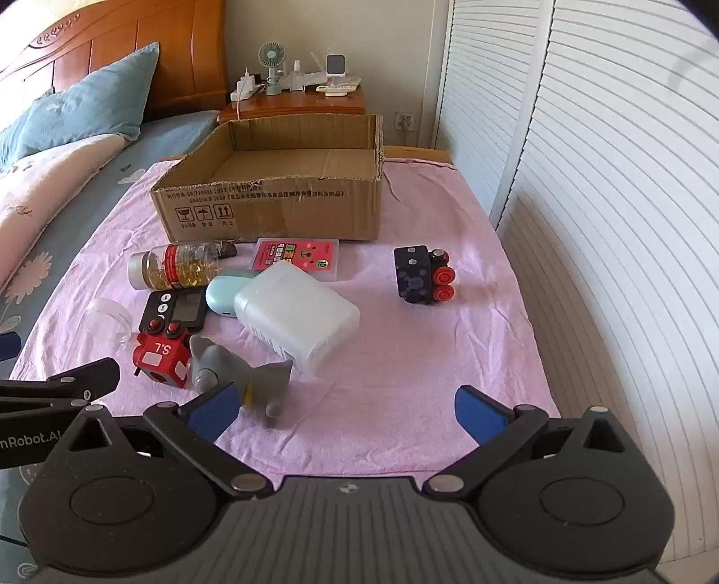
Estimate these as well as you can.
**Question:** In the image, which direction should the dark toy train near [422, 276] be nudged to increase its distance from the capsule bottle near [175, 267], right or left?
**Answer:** Right.

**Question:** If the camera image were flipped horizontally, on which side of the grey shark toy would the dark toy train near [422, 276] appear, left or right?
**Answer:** Left.

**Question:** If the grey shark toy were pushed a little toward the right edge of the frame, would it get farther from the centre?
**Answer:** No.

